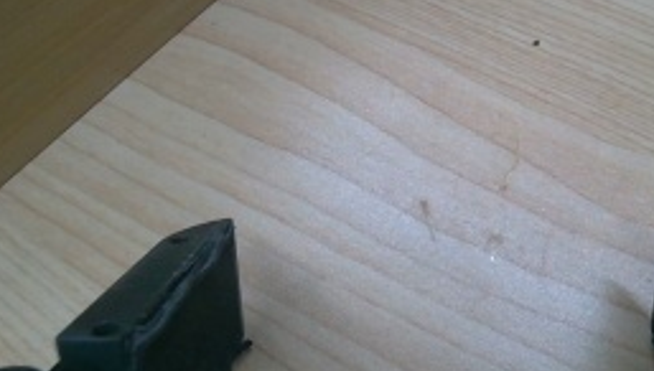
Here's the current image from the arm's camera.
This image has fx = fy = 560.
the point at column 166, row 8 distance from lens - 142 mm
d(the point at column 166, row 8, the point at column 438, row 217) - 84 mm
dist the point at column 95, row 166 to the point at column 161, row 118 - 18 mm
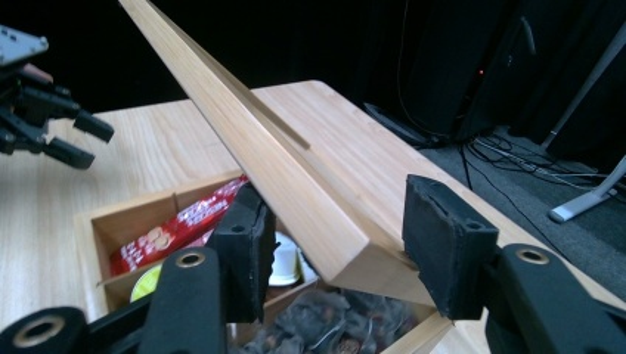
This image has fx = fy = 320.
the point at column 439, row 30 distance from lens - 1417 mm
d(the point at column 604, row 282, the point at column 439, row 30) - 1197 mm
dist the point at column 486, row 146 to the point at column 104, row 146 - 1918 mm
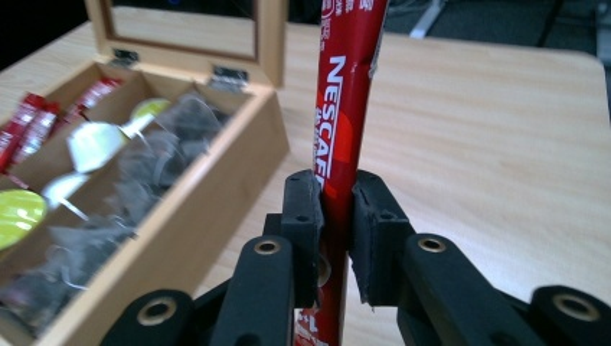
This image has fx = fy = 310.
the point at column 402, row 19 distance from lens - 1734 mm
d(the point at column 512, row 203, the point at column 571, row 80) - 186 mm
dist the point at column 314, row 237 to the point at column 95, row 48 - 612 mm
